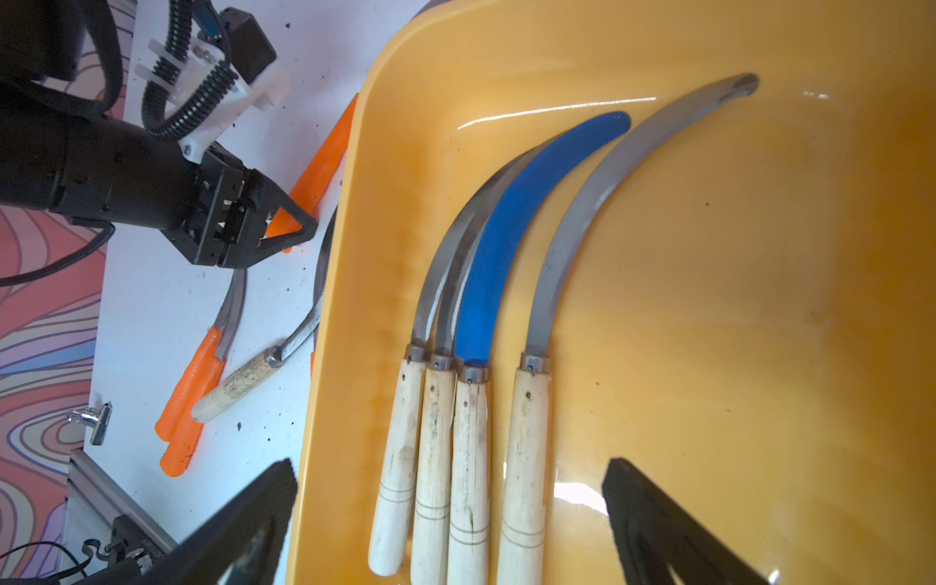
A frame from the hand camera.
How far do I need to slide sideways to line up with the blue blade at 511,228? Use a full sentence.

Laterally, the blue blade at 511,228 lies away from the gripper tips by 34 mm right.

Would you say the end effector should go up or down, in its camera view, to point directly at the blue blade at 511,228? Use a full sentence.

To be aimed dead at the blue blade at 511,228, I should move in my camera view up.

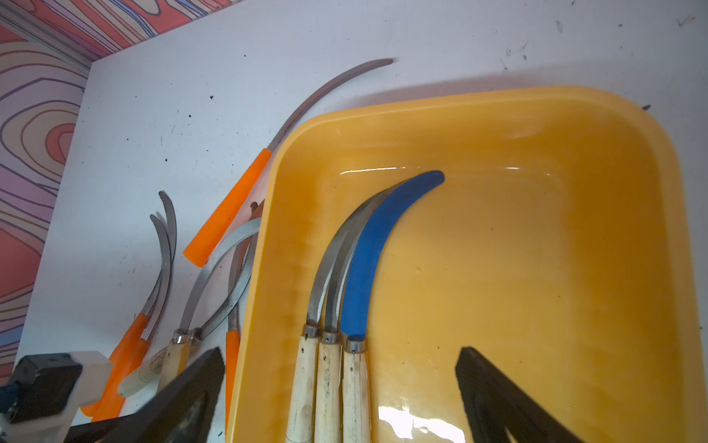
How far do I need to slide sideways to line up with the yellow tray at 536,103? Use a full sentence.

Laterally, the yellow tray at 536,103 lies away from the gripper tips by 122 mm right.

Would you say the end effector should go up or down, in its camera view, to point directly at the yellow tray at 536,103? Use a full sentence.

To be aimed dead at the yellow tray at 536,103, I should move in my camera view up.

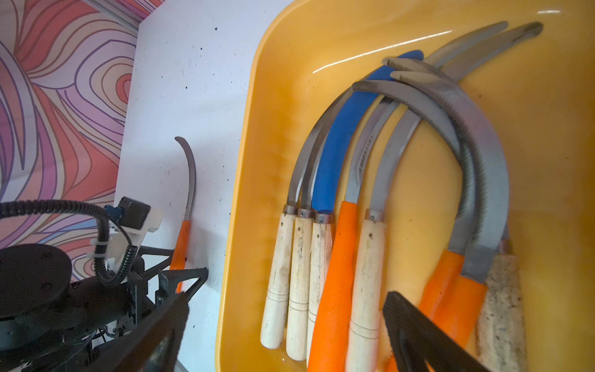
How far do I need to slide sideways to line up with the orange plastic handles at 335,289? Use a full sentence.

Laterally, the orange plastic handles at 335,289 lie away from the gripper tips by 40 mm right.

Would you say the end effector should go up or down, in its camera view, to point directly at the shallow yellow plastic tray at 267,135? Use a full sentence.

To be aimed dead at the shallow yellow plastic tray at 267,135, I should move in my camera view up.

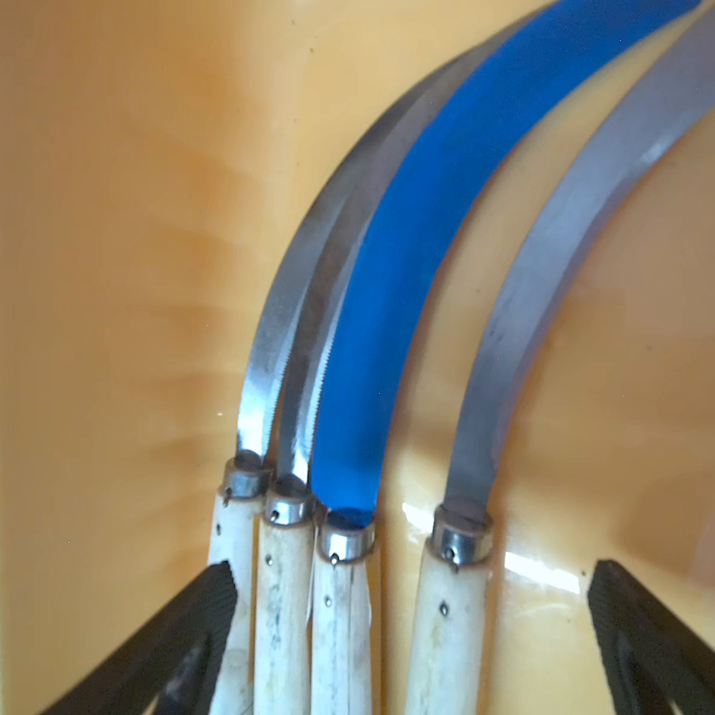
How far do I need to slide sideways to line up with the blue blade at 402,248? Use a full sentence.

Laterally, the blue blade at 402,248 lies away from the gripper tips by 5 mm left.

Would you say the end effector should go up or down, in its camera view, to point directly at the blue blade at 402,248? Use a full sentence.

To be aimed dead at the blue blade at 402,248, I should move in my camera view up.

